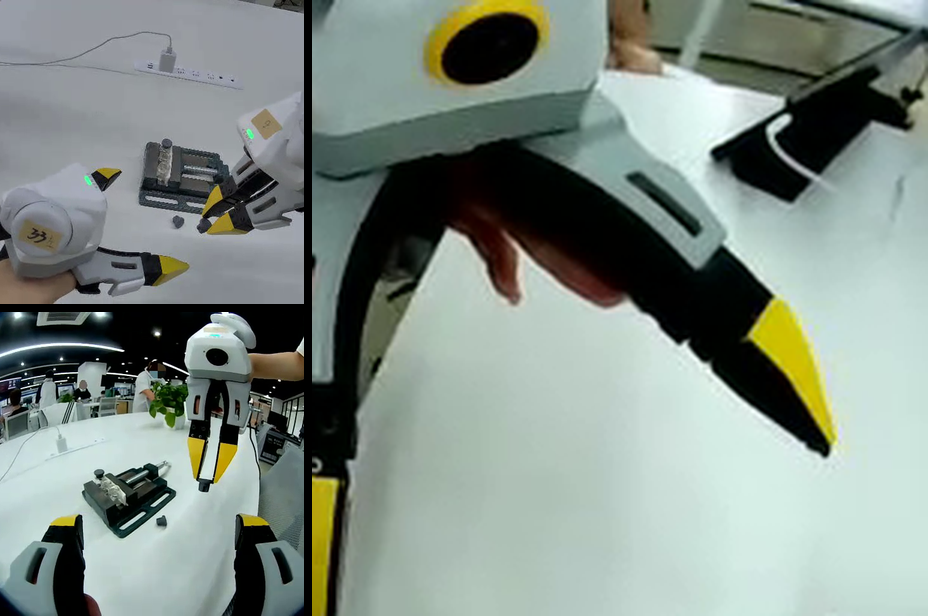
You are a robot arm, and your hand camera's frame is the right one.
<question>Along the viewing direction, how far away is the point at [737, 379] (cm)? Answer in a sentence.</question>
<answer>Seen from the camera, the point at [737, 379] lies at a depth of 19.2 cm.</answer>
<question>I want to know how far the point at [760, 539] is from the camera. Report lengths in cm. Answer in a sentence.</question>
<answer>Looking through the camera, the point at [760, 539] is about 25.5 cm away.</answer>
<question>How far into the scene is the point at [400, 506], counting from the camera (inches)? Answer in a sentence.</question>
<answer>From the lens, the point at [400, 506] is about 9.9 in away.</answer>
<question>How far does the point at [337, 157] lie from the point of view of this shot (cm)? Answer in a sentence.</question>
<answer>The camera is separated from the point at [337, 157] by 14.4 cm.</answer>
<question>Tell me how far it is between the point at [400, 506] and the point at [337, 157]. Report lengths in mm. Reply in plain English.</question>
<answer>Straight-line distance, the point at [400, 506] to the point at [337, 157]: 165 mm.</answer>
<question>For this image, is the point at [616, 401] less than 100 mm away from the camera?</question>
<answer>No.</answer>
